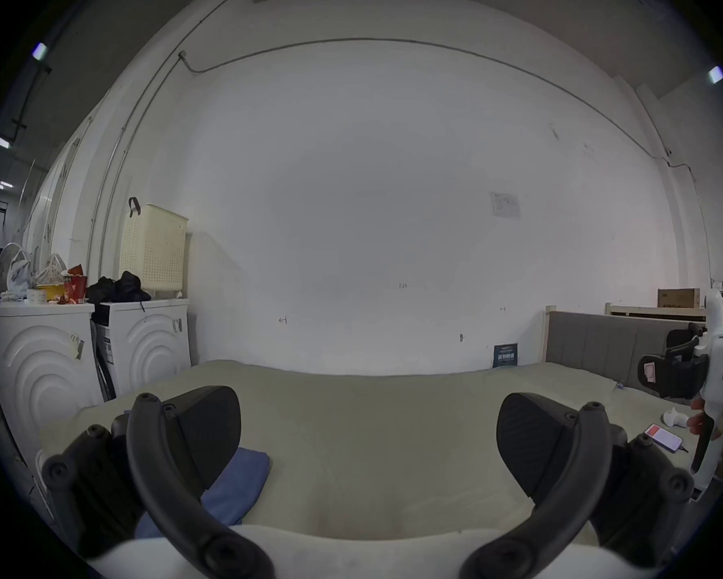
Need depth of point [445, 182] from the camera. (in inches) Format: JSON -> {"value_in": 36.1}
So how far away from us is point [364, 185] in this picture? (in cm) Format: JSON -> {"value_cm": 92.7}
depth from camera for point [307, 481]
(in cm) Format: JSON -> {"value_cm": 32.8}
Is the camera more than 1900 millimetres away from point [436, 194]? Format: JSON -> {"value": false}
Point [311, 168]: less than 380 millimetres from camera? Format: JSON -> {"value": false}
